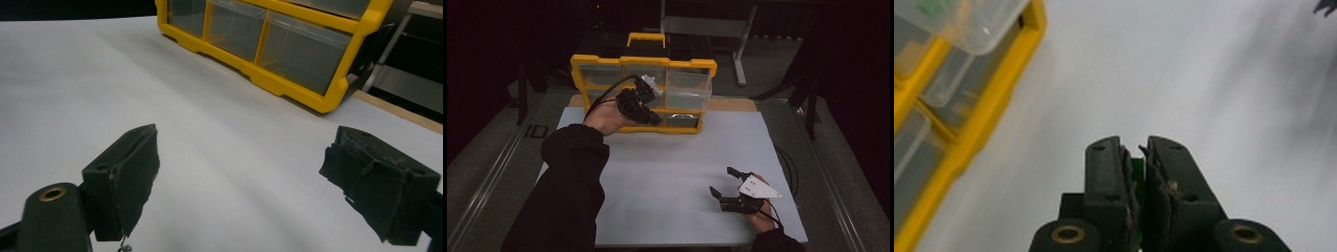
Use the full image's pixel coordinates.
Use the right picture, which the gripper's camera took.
Tell me the distance between the camera and the organizer @ (x=903, y=232).
A: 66.7 cm
B: 101.6 cm
C: 43.8 cm
D: 28.7 cm
D
How far does the spot at pixel (x=1025, y=159) lie from the point of view of this shot?
A: 33.8 cm
B: 23.5 cm
A
For the spot at pixel (x=1108, y=229) and the spot at pixel (x=1140, y=44), which is farther from the camera?
A: the spot at pixel (x=1108, y=229)
B: the spot at pixel (x=1140, y=44)
B
